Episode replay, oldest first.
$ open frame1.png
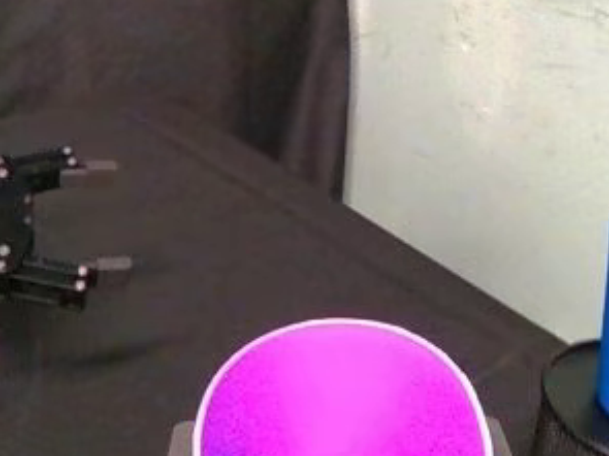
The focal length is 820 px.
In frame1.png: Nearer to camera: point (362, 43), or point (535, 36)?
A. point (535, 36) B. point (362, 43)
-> A.
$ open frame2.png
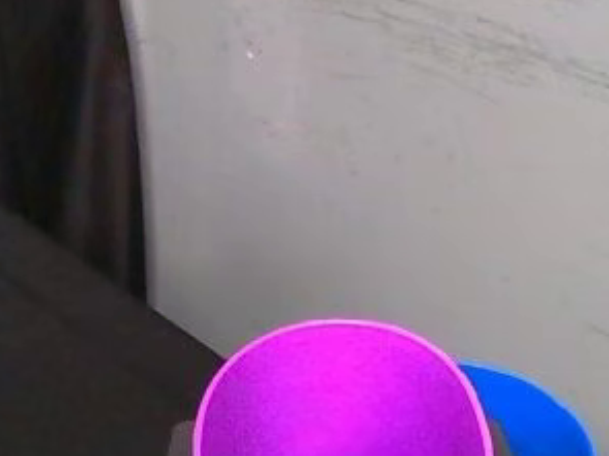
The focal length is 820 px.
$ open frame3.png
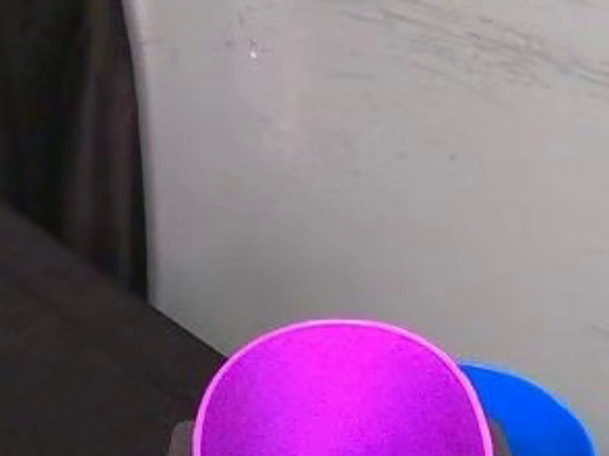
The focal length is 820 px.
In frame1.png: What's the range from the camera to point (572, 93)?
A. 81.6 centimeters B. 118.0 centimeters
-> A.
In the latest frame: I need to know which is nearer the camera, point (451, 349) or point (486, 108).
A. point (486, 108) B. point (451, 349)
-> A.
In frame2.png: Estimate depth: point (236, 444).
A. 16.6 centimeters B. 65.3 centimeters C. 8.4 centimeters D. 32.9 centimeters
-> A.
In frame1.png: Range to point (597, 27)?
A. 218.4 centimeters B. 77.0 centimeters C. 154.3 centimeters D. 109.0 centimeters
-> B.
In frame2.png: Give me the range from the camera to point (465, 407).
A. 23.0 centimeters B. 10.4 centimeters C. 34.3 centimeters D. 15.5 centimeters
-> D.
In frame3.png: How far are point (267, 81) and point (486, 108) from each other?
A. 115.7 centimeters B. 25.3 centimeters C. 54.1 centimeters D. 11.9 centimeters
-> B.
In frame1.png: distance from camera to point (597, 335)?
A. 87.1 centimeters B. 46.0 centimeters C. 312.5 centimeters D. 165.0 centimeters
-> A.
